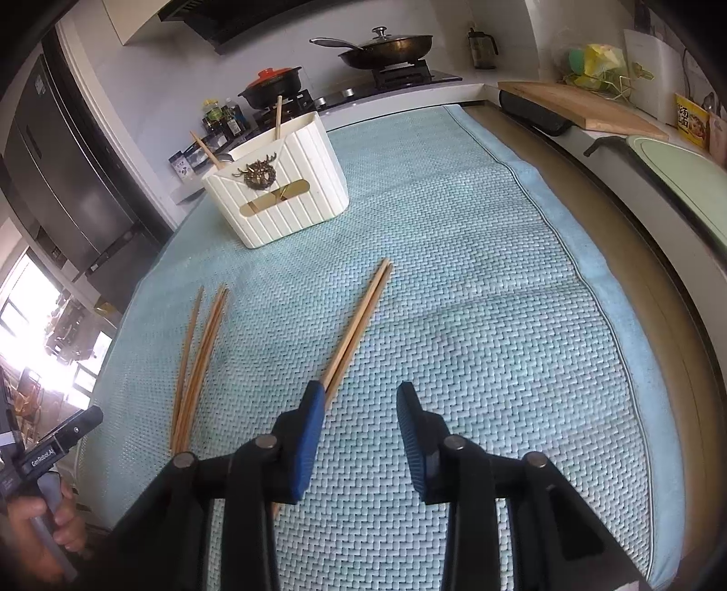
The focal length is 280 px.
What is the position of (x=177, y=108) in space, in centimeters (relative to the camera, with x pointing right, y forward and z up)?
(-76.2, 73.7, 86.4)

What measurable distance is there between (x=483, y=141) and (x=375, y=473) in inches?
19.75

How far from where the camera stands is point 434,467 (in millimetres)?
69

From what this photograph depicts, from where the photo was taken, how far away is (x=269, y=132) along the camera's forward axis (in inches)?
13.59

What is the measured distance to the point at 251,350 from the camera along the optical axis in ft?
0.85

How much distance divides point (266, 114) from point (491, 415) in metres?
1.09

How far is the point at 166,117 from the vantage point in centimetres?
68.7

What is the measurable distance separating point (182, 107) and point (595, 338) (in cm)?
143.1

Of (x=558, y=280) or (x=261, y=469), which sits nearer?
(x=261, y=469)

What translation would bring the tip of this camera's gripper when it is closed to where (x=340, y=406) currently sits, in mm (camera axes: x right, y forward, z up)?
(-15, 67, -30)

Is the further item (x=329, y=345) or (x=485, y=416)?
(x=329, y=345)

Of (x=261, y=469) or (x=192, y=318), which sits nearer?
(x=261, y=469)

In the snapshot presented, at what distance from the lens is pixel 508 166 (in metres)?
0.30

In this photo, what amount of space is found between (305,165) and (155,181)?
32.02 inches

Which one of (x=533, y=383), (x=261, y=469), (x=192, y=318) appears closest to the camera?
(x=261, y=469)

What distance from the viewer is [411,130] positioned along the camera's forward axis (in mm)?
491

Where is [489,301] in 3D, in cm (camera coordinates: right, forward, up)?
(10.3, 20.5, 1.1)

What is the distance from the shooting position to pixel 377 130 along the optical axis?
53.4 cm

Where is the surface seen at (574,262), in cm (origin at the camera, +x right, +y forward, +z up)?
(19.6, 19.6, 4.8)

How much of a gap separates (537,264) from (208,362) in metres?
0.34

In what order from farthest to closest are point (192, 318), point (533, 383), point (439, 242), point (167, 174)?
point (167, 174), point (192, 318), point (439, 242), point (533, 383)

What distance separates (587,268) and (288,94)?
1.03 m

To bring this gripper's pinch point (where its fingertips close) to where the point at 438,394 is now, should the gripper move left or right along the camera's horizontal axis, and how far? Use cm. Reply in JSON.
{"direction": "right", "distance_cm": 5.2}

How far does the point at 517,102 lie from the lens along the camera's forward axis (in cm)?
35.2

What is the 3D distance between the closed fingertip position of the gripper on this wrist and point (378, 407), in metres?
0.07

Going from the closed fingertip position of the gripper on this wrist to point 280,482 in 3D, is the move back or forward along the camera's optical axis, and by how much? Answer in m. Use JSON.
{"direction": "back", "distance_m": 0.067}

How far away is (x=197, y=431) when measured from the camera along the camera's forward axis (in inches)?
8.53
